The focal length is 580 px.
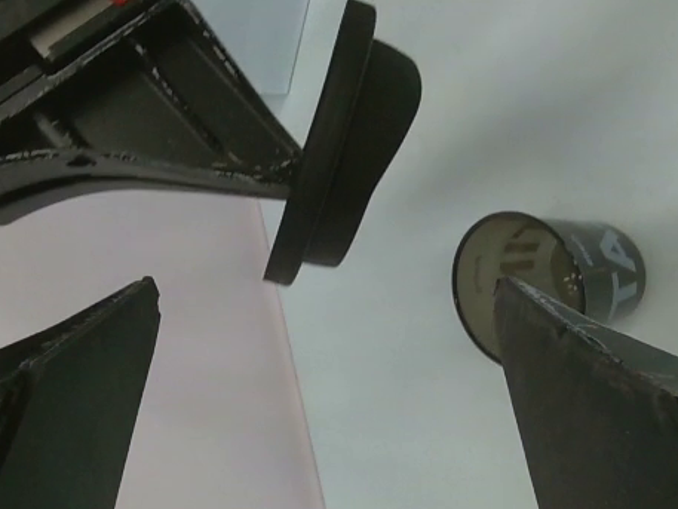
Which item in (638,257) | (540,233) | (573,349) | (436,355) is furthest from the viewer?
(436,355)

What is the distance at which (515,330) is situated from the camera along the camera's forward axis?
13.7 cm

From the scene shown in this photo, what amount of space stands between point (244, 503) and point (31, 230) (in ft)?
1.282

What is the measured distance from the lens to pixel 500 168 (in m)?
0.434

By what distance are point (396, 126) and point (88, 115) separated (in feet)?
0.353

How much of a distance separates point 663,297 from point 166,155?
0.299 metres

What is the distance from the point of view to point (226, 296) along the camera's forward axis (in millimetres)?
732

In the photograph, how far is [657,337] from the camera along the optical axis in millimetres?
351

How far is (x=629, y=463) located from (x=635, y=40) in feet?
1.080

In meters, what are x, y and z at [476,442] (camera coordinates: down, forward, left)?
(0.154, 0.482, -0.113)

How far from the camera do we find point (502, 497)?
1.528ft

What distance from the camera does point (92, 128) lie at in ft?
0.627

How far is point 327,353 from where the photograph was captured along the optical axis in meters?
0.656

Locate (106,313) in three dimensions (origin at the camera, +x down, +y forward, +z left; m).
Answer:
(0.012, 0.120, 0.048)

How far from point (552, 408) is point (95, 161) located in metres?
0.158

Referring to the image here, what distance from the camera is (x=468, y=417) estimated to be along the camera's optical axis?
1.598ft

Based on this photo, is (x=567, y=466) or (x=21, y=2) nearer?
(x=567, y=466)

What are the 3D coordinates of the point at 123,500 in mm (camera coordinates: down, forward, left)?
(258, 611, 225)

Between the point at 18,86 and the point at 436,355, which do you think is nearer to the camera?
the point at 18,86

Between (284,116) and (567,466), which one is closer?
(567,466)

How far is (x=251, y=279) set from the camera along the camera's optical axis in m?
0.756

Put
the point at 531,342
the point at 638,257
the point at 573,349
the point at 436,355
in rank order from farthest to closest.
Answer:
the point at 436,355, the point at 638,257, the point at 531,342, the point at 573,349

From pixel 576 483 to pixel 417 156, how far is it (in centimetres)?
42.0
